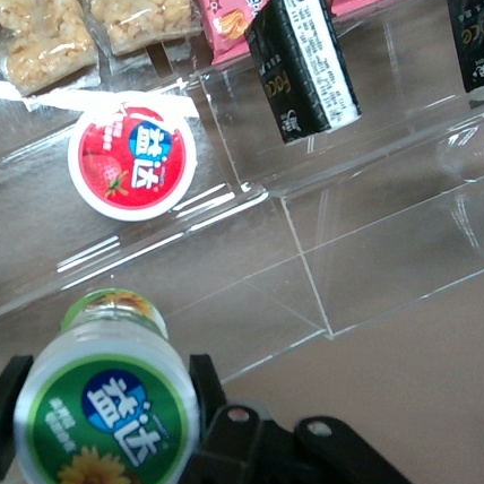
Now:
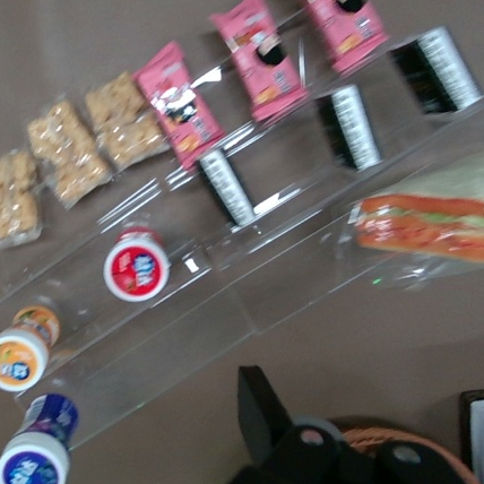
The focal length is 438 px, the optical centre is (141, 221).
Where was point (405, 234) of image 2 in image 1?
out of view
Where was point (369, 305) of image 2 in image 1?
[434, 343]
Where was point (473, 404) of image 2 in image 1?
out of view
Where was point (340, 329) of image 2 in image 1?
[391, 373]
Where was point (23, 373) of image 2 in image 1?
out of view
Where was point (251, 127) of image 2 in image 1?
hidden
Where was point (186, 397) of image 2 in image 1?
hidden
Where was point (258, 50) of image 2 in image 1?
out of view
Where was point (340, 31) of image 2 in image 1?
out of view
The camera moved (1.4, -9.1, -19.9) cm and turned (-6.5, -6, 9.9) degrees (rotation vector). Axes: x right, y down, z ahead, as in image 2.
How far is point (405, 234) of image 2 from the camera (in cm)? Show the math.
In image 1: out of view, so can't triangulate
Depth ≈ 33.9 cm
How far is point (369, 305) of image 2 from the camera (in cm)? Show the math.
In image 1: (434, 343)
Lens distortion: small
Corrected for the turn = (434, 343) rotated by (6.5, 6, -9.9) degrees = (513, 240)
Parallax in x = 513 - 369 = 144 px
Pixels from centre = 513 - 141 = 372 px
Depth = (focal length · move right - pixels from centre · move ahead) / parallax = (438 · 1.4 - 372 · (-19.9)) / 144 = (613.2 - (-7402.8)) / 144 = 8016 / 144 = 55.7 cm
